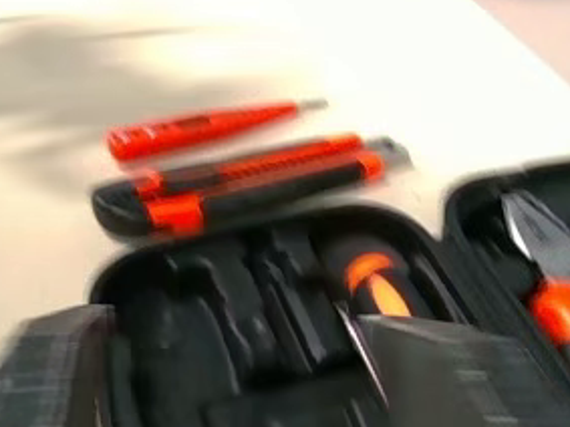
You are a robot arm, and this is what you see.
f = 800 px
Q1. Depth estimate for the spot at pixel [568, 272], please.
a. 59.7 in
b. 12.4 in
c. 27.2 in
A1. b

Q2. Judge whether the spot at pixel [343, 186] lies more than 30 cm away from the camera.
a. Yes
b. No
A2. a

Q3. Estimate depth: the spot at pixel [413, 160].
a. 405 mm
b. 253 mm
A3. a

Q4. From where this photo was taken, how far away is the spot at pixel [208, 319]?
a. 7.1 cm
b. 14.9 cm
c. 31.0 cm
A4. c

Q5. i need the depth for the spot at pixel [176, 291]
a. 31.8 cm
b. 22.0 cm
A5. a

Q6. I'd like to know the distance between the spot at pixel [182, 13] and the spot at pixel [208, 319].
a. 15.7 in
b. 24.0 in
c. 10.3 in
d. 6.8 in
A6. c

